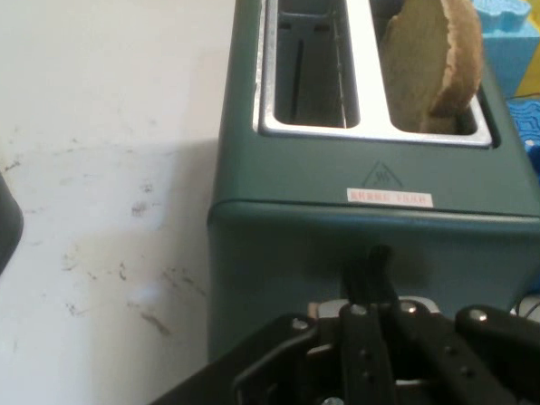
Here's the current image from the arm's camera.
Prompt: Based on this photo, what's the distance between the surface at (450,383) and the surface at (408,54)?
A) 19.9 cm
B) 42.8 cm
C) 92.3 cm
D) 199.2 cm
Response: A

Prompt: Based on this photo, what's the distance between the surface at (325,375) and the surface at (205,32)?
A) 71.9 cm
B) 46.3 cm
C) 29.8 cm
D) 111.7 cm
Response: B

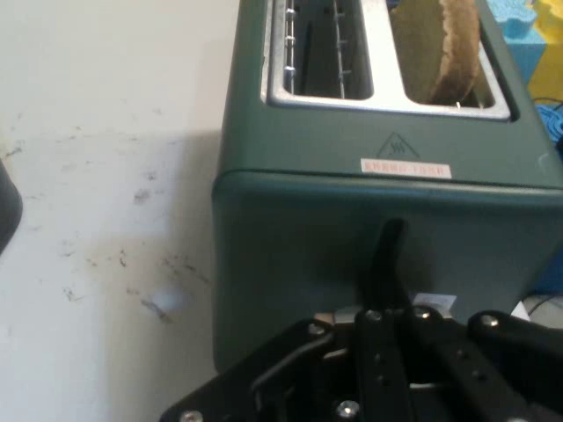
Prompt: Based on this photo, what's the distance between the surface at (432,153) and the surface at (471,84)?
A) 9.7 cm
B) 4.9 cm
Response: B

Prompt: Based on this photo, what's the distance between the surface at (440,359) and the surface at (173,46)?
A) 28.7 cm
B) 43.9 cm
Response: B

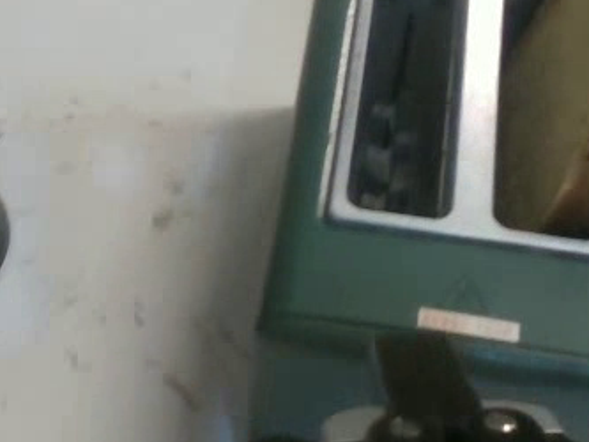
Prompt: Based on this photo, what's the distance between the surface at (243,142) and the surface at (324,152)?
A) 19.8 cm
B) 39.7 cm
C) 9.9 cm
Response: A

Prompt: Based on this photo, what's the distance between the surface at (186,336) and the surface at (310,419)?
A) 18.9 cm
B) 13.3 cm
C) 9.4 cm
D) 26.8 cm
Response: B

